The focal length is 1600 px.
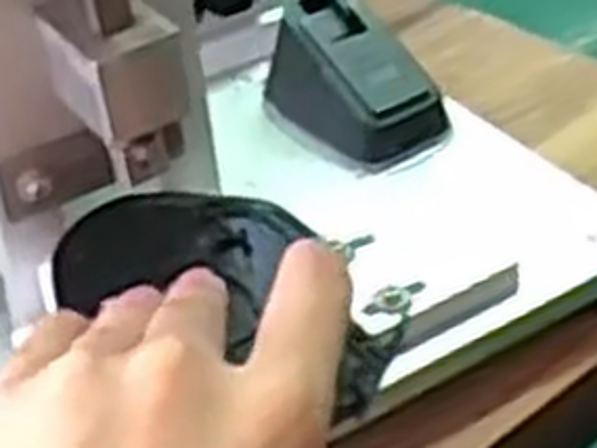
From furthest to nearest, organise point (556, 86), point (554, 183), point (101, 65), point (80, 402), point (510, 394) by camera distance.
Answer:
point (556, 86)
point (554, 183)
point (510, 394)
point (101, 65)
point (80, 402)

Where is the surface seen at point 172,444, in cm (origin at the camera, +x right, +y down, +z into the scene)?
(-2.5, 4.4, 32.0)

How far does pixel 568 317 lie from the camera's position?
0.49 metres

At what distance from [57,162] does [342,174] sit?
0.14 meters

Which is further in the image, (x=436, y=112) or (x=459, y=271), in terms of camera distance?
(x=436, y=112)

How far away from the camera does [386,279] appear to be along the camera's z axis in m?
0.48

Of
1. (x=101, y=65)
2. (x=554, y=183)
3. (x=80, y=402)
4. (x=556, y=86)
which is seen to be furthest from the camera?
(x=556, y=86)

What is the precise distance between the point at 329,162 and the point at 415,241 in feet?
0.23

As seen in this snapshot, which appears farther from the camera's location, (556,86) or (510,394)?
(556,86)

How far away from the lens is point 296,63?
56.4 centimetres

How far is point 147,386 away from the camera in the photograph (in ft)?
1.07

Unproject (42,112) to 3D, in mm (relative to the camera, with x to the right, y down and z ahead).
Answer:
(-68, -30, 428)

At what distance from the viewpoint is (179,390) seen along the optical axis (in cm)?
32.7

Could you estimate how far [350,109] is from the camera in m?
0.54

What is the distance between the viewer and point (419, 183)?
535mm

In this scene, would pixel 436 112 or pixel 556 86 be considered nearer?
pixel 436 112

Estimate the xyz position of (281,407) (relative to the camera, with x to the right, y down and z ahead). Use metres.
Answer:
(-0.003, 0.038, 0.331)

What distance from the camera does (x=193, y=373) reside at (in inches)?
13.00

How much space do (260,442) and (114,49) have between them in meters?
0.12

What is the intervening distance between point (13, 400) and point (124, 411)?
0.03 metres

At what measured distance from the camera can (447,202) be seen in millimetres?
520

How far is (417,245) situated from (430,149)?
6.6cm

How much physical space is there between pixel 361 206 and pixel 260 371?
0.19m
